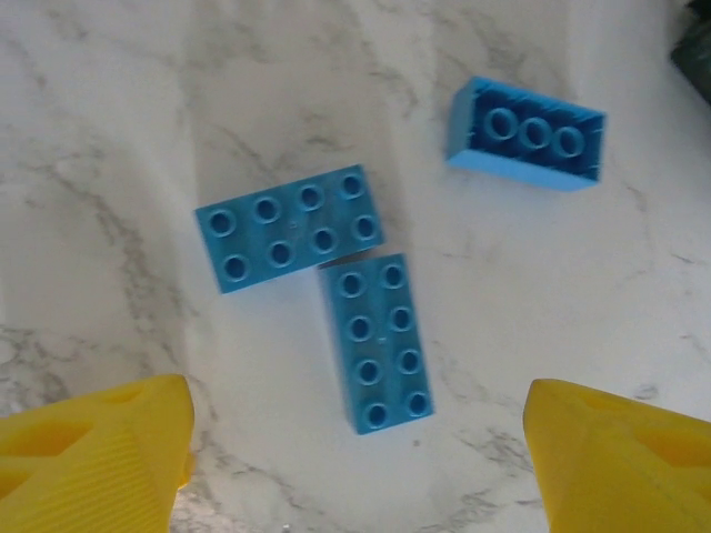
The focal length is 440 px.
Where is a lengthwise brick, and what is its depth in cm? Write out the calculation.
Pixel: (378, 339)
Edge pixels: (362, 260), (393, 425)
Apparent size = √((393 − 362)² + (425 − 260)²) = 168 px
True size ≈ 6.3 cm
Distance from the camera = focal length × true size / apparent size = 440 × 6.3 / 168 = 16.5 cm
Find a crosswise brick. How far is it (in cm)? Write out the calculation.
Pixel: (292, 227)
Edge pixels: (208, 252), (372, 200)
Apparent size = √((372 − 208)² + (252 − 200)²) = 172 px
True size ≈ 6.2 cm
Distance from the camera = focal length × true size / apparent size = 440 × 6.2 / 172 = 15.9 cm
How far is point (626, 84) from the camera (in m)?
0.218
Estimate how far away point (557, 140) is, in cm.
18.1
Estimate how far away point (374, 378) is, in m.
0.156
